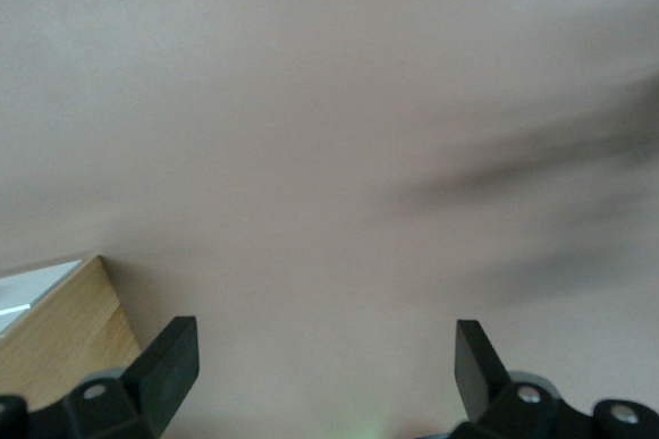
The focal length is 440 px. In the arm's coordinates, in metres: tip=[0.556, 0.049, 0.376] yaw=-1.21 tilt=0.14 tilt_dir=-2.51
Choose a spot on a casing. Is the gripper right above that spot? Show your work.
Casing: pixel (56, 332)
Going straight down, the gripper lands at: (334, 141)
Gap right in the image ≈ -0.291 m
Gap up in the image ≈ -0.174 m
Image right, in the arm's axes = (cos(yaw), sin(yaw)) = (cos(-1.21), sin(-1.21)) = (0.353, -0.936)
Image up, in the arm's axes = (-sin(yaw), cos(yaw)) = (0.936, 0.353)
Move = gap right × image right + gap up × image up = -0.291 × (0.353, -0.936) + (-0.174) × (0.936, 0.353) = (-0.266, 0.211) m
Target = tip + move = (0.556, 0.049) + (-0.266, 0.211) = (0.290, 0.260) m
Length of the move = √((-0.266)² + 0.211²) = 0.340 m
Lined up (within 0.02 m)? 0.340 ≥ 0.02, so no
